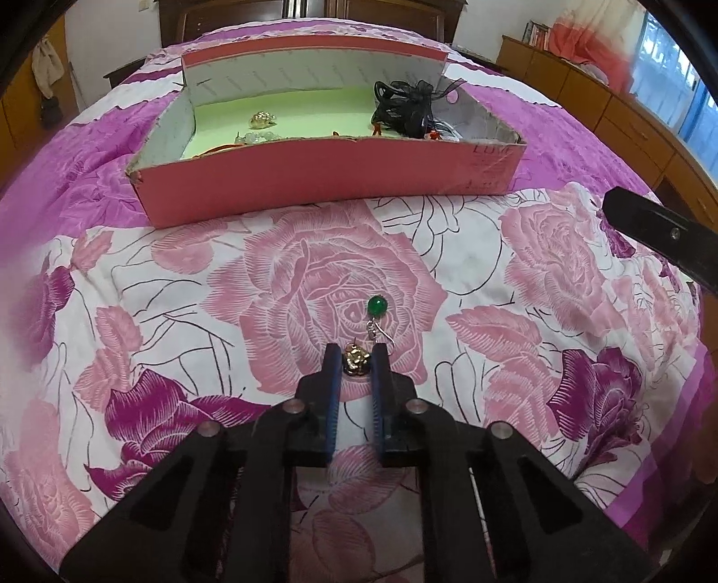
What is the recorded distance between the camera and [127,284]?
0.379 feet

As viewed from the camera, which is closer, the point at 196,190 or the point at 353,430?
the point at 353,430

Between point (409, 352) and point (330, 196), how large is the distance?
0.336 feet

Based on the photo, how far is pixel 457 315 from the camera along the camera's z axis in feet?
0.44

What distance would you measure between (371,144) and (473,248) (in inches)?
3.44

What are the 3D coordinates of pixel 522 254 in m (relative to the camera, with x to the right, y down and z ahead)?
(0.114, -0.021, 0.161)

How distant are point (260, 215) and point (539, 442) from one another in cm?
19.3

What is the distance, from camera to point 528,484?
0.05 meters

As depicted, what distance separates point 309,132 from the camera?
21.5cm

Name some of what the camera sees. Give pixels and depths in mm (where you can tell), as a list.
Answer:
- pink open box (332,172): 146 mm
- gold earring (356,362): 114 mm
- green bead (377,306): 132 mm
- low cabinet (605,112)
- black hair bow (406,107): 205 mm

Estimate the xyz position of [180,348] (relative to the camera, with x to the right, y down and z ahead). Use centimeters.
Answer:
(-7.9, 2.8, 10.5)

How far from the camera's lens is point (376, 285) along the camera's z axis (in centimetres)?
14.1

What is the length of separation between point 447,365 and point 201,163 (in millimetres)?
157

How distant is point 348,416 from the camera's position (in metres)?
0.10

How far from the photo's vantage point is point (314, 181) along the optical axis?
148 mm

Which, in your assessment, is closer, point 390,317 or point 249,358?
point 249,358

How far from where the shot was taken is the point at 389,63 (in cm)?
21.4

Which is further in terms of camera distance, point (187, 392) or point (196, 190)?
point (196, 190)
